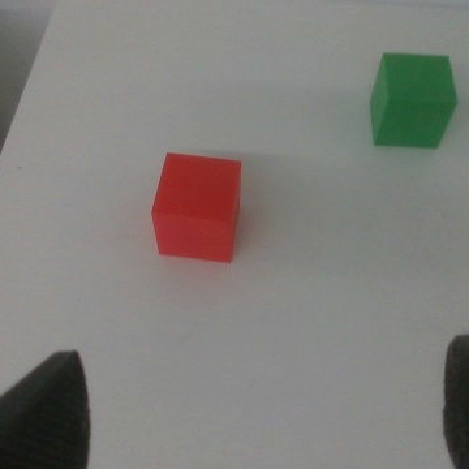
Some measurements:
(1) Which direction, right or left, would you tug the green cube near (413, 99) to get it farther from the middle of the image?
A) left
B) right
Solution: B) right
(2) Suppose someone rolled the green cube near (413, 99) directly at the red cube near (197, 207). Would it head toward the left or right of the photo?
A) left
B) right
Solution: A) left
